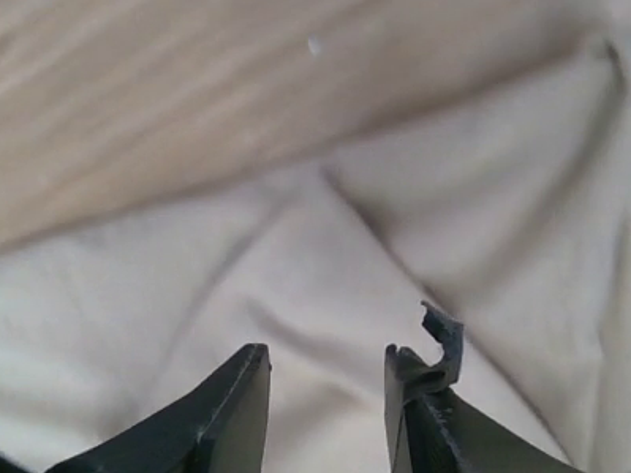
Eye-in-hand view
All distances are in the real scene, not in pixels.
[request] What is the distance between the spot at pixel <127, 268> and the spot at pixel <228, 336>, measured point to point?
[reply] 5 cm.
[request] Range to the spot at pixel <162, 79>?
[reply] 21 cm.
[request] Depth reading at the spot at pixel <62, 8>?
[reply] 22 cm.
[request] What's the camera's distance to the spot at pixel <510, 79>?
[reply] 19 cm.
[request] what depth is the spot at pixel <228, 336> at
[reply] 24 cm.
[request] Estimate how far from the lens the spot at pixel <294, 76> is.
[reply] 20 cm.
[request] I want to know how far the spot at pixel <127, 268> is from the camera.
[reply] 24 cm.
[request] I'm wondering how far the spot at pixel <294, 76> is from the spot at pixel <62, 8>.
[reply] 8 cm.
